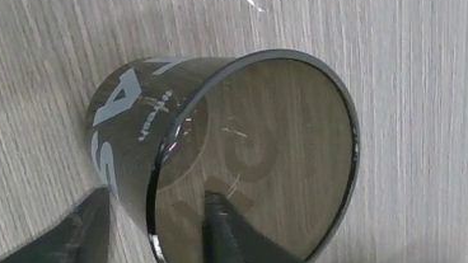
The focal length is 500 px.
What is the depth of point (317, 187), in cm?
19.3
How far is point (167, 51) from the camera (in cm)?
23.9
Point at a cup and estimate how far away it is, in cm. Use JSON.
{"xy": [258, 130], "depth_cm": 20.9}
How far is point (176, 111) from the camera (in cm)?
14.3
